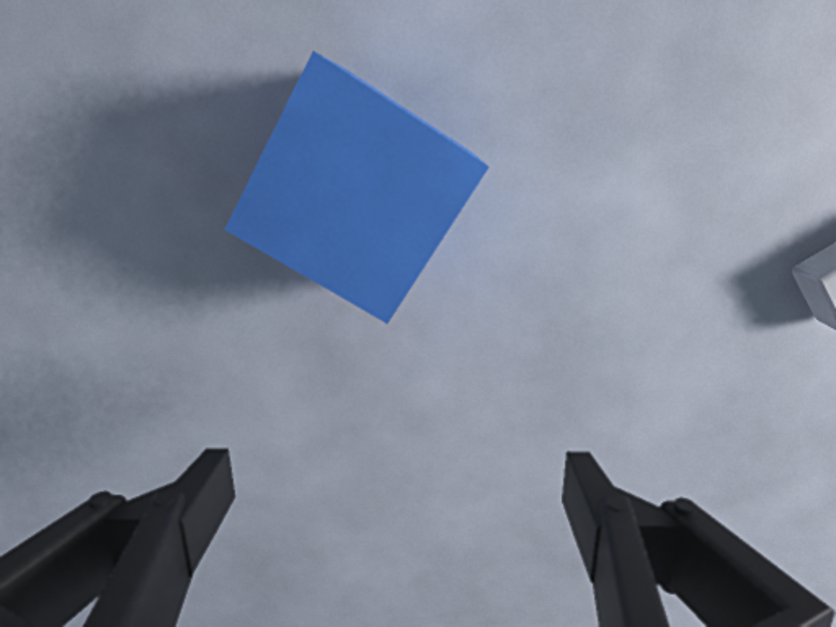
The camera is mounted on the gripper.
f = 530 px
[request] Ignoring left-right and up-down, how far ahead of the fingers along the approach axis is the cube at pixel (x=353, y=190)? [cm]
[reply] around 4.1 cm
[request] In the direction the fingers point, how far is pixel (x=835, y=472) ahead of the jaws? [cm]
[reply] around 10.4 cm
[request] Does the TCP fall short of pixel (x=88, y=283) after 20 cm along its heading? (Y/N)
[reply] N
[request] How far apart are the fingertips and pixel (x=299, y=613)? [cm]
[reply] around 21.1 cm
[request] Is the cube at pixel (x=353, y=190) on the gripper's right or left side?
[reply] left
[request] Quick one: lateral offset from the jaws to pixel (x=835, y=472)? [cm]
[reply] right: 21.0 cm
